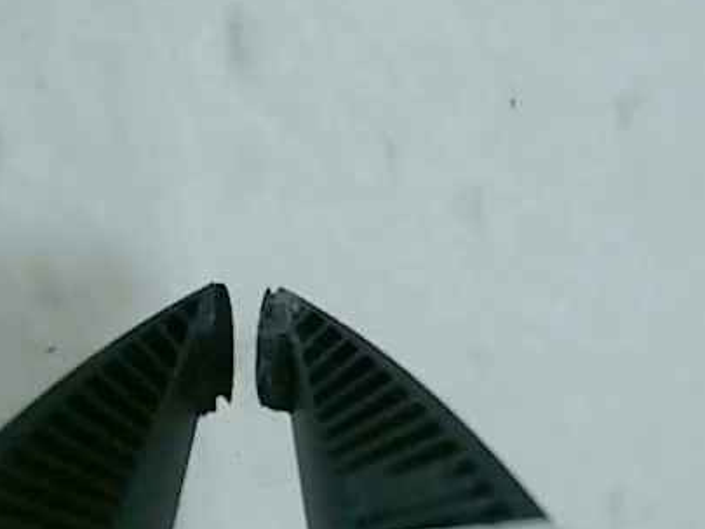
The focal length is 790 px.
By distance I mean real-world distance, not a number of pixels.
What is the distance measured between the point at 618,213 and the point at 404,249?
0.058 meters

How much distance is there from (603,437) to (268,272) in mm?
87

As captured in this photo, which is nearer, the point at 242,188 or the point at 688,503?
the point at 242,188

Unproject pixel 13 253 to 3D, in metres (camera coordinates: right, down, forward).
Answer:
(-0.060, -0.002, 0.136)

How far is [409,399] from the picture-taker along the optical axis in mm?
104

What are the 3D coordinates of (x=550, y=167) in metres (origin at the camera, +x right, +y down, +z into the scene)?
(0.046, -0.023, 0.189)

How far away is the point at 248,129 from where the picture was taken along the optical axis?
0.516ft

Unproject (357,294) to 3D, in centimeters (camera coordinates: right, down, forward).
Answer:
(0.1, 0.6, 16.5)

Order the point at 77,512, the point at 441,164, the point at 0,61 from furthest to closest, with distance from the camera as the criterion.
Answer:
the point at 441,164, the point at 0,61, the point at 77,512

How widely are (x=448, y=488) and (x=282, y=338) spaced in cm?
3.7

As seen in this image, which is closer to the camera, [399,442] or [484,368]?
[399,442]

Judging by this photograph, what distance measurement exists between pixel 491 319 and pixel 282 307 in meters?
0.065

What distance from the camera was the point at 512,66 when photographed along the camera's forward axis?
0.613 ft

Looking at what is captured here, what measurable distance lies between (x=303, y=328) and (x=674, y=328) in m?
0.115

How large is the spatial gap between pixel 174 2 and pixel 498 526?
0.379 ft

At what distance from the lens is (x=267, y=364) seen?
0.121 metres

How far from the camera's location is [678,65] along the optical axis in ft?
0.684

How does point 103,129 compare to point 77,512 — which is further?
point 103,129

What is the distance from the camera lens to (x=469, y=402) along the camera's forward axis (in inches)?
6.85

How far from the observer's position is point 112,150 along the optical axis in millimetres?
145

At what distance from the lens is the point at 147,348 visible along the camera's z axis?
0.370 feet

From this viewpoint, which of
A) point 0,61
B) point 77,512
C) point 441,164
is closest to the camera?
point 77,512

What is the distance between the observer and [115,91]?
0.479 feet
